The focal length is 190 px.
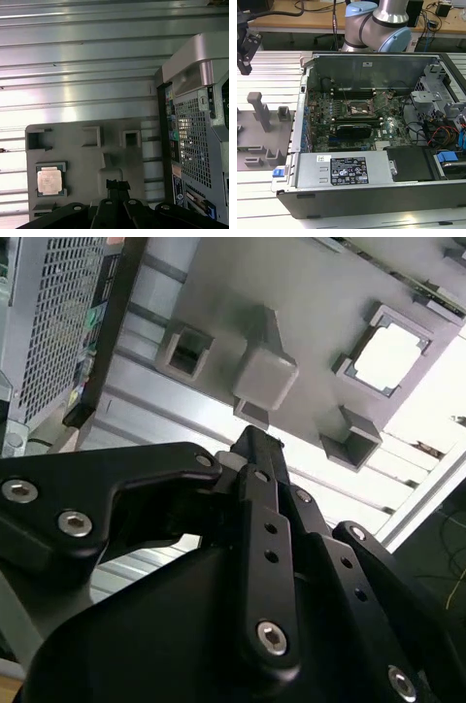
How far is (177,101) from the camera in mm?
307

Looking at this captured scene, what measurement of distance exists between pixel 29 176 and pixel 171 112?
283 millimetres

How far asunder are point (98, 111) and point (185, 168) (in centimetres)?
17.9

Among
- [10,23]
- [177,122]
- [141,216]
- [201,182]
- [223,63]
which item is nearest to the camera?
[141,216]

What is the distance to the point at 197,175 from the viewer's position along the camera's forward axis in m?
0.259

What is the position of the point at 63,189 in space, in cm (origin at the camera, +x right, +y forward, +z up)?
(-9.2, 33.4, -13.6)

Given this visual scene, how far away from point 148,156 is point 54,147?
17.9 centimetres

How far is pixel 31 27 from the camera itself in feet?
1.186

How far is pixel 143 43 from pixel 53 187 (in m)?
0.320

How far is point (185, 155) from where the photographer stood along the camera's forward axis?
29.2 centimetres

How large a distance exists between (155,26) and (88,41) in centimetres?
13.5

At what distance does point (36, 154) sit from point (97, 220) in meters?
0.288

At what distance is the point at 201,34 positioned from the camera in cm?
20.7

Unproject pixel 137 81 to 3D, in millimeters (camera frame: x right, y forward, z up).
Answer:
(44, 371, 64)

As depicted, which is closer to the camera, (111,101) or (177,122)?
(177,122)

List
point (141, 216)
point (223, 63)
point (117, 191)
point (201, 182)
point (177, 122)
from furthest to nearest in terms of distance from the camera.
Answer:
point (177, 122) > point (201, 182) > point (223, 63) > point (117, 191) > point (141, 216)

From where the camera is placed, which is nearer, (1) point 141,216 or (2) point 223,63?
(1) point 141,216

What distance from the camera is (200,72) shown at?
21.9cm

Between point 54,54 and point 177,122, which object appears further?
point 54,54

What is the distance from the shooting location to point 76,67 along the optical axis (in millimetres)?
364

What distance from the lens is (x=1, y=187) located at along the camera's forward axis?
0.343 m

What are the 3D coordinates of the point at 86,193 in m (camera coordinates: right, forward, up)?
(-0.052, 0.348, -0.148)

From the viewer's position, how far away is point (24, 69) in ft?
1.170
